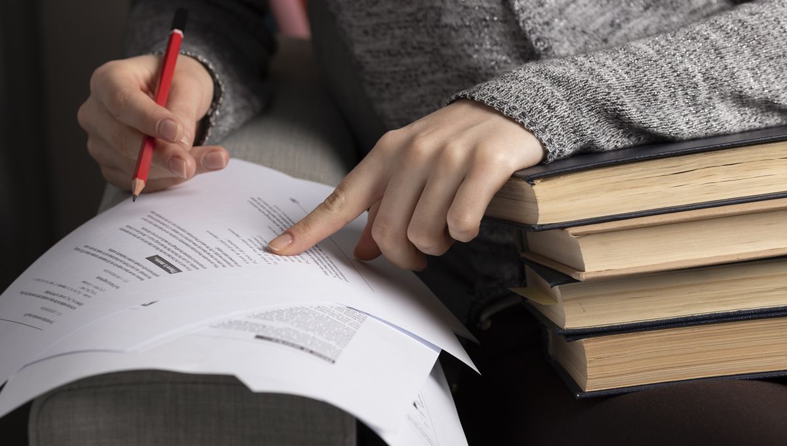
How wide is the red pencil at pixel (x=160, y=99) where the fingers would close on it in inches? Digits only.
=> 0.3
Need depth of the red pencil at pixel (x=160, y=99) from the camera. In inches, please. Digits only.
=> 24.2
